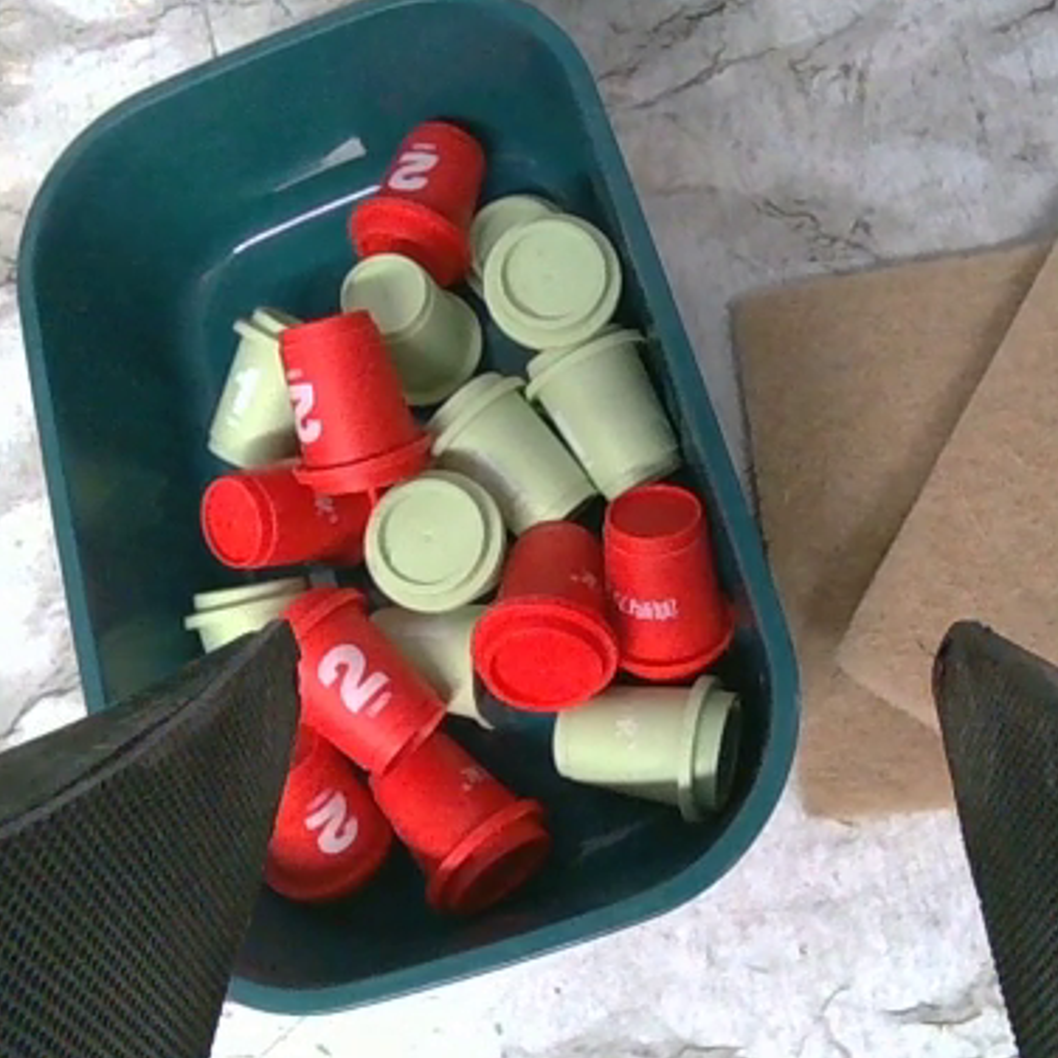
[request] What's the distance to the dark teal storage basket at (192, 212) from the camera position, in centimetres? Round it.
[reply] Approximately 33 cm.
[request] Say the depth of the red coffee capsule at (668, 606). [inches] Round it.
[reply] Depth: 11 in.
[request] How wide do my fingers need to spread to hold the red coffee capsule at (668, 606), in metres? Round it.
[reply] Maybe 0.03 m.
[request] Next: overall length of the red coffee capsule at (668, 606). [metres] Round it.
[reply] 0.05 m end to end.
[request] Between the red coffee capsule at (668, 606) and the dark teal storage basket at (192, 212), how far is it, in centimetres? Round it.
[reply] Best guess: 19 cm.
